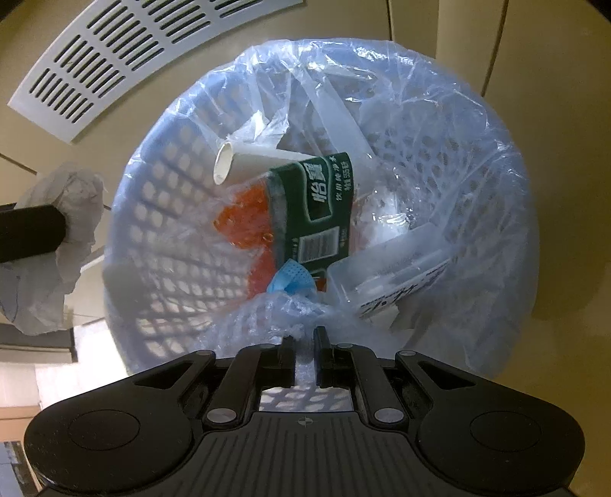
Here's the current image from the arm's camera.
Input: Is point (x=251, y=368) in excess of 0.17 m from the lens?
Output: No
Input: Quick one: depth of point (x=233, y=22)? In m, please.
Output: About 0.130 m
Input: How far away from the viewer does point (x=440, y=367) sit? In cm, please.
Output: About 7.7 cm
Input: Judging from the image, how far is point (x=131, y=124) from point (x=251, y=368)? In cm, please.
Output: About 21.7 cm
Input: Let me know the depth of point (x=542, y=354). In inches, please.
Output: About 5.5 in
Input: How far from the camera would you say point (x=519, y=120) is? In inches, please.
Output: About 4.6 in
